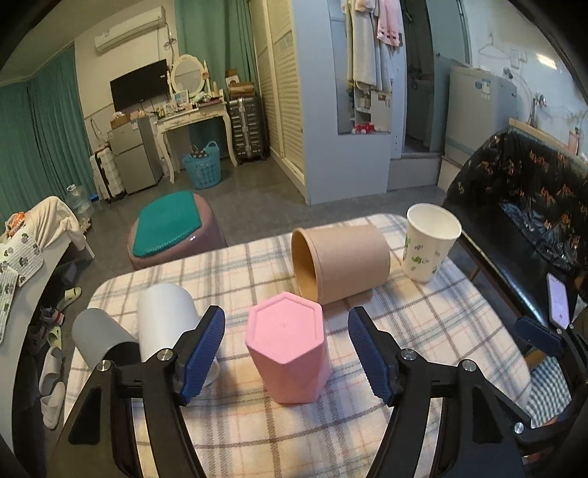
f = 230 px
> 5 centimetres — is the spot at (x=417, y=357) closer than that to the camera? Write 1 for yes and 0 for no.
0
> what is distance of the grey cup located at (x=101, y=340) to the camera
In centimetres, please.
15.3 centimetres
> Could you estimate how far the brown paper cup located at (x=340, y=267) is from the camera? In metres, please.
0.205 metres
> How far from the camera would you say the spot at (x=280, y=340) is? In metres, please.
0.125 metres
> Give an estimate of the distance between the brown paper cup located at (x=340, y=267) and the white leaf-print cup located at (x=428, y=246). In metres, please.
0.111 metres
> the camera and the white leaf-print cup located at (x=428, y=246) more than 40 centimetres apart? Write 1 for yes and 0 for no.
0
